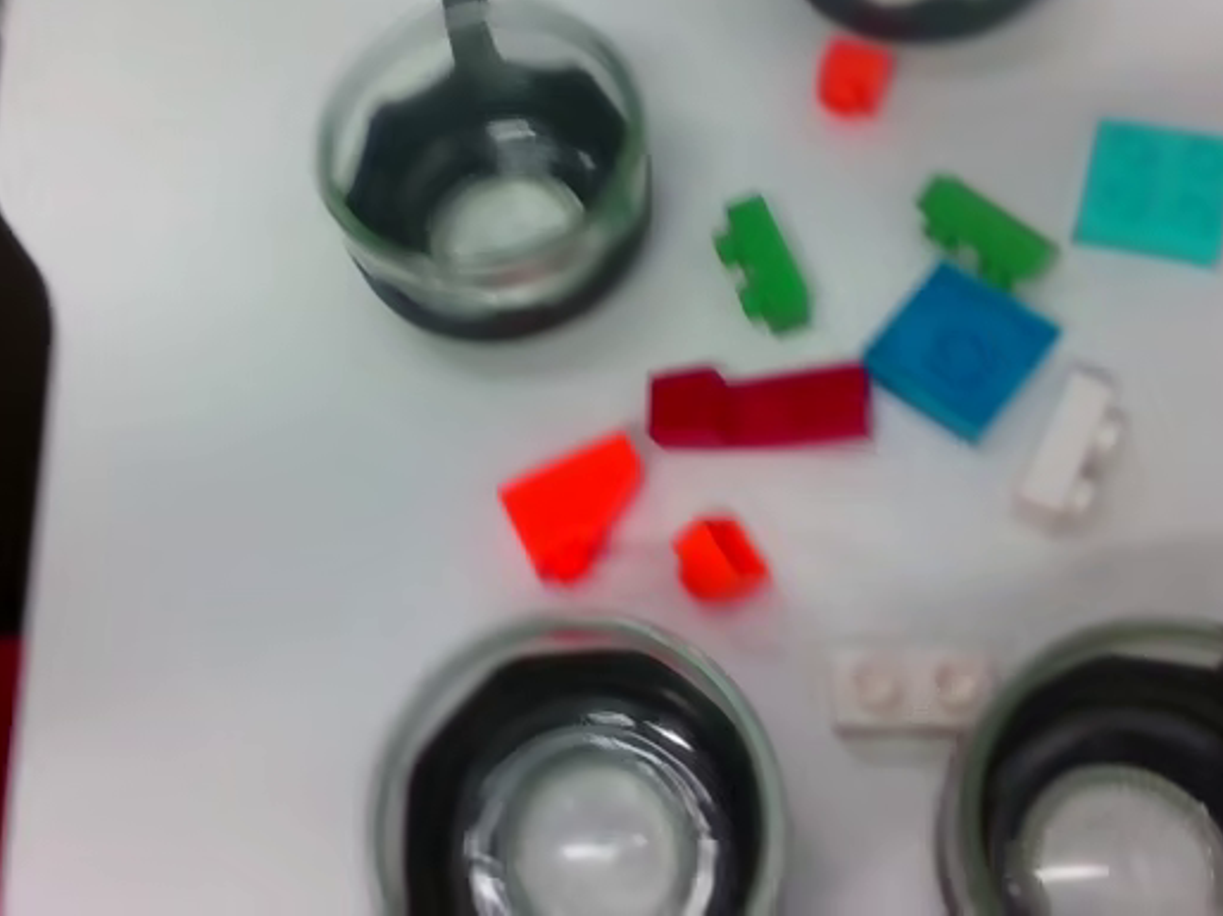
What's the range from the camera to the red block near (857, 70) in cm? Answer: 35.7
Jaw opening for the red block near (857, 70) in cm? Answer: 1.6
The small green block near (753, 248) — depth in cm? Answer: 34.1
